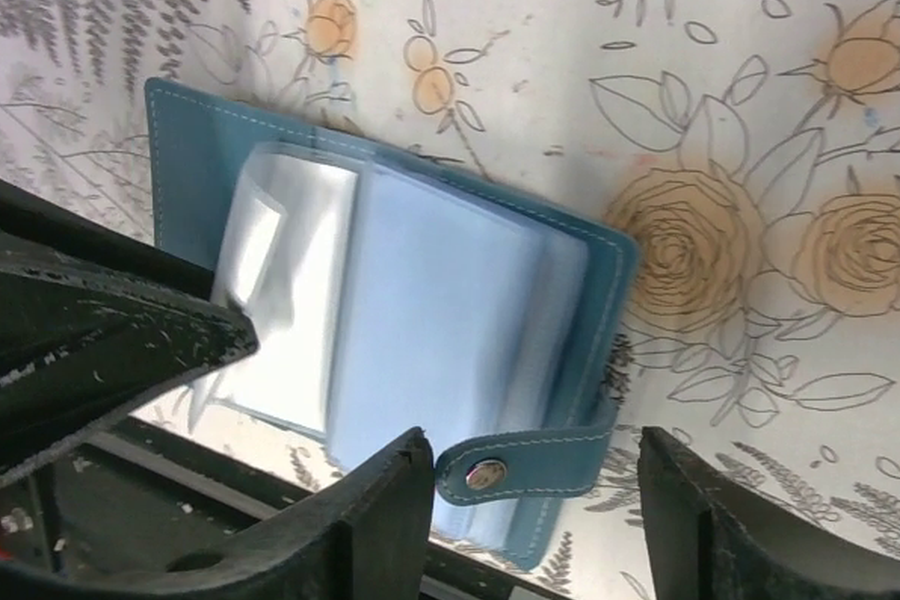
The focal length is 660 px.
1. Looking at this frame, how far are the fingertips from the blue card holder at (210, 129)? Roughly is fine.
The distance separating the blue card holder at (210, 129) from the fingertips is 148mm.
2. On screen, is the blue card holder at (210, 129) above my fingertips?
Yes.
